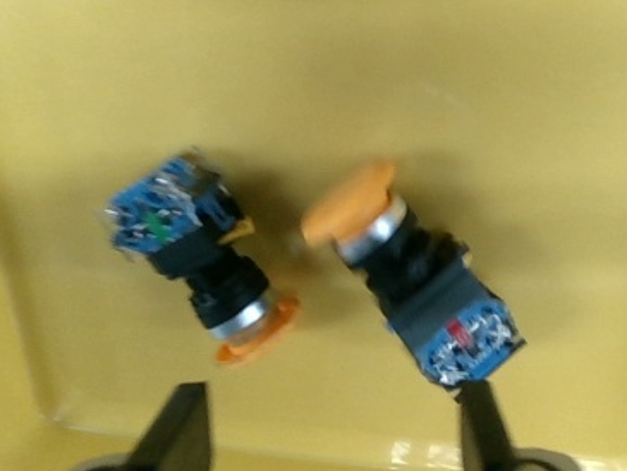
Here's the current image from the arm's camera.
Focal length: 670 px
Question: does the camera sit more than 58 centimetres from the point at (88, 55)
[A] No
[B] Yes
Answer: A

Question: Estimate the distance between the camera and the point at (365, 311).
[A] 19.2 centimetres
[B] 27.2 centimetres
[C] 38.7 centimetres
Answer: B

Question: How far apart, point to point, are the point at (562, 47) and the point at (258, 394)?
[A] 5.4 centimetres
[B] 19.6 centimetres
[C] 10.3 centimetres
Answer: B

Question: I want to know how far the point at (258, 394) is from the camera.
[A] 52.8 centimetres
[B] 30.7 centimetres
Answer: B

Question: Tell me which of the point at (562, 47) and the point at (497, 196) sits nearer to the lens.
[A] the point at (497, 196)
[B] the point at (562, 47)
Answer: B

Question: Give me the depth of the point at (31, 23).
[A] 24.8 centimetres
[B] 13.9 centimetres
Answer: A

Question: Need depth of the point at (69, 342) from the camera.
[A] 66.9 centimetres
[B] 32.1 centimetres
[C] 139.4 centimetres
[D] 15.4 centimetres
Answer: B

